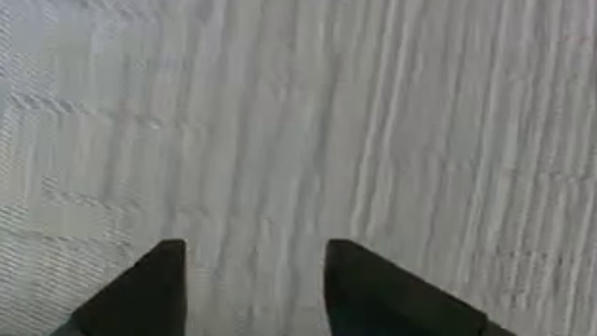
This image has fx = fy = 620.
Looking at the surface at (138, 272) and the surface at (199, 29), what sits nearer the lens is the surface at (138, 272).
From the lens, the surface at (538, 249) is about 0.186 m away.
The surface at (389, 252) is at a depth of 0.173 m.
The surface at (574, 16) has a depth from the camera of 0.188 m.
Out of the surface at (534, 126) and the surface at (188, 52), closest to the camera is the surface at (188, 52).
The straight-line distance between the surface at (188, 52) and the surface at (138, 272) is 0.082 m.
